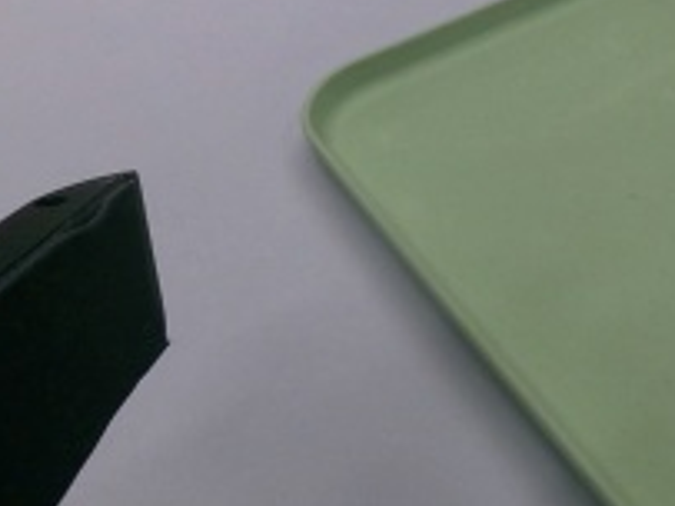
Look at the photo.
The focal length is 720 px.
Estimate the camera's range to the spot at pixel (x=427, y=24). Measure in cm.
approx. 31.5 centimeters

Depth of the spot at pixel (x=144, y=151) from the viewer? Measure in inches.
approx. 11.3 inches

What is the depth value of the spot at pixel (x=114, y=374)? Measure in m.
approx. 0.087 meters

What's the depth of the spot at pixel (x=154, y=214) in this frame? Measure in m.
approx. 0.261 meters

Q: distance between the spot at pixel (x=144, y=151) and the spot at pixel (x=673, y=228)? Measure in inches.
approx. 7.6 inches

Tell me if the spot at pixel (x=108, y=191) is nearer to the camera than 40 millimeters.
no

